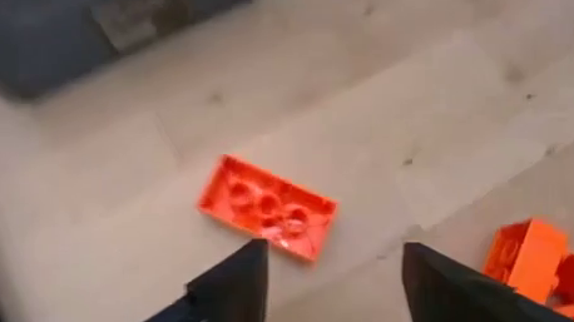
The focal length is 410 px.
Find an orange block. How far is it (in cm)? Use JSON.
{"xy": [530, 244], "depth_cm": 19.5}
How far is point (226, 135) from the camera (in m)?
0.235
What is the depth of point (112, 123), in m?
0.234
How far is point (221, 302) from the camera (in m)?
0.070
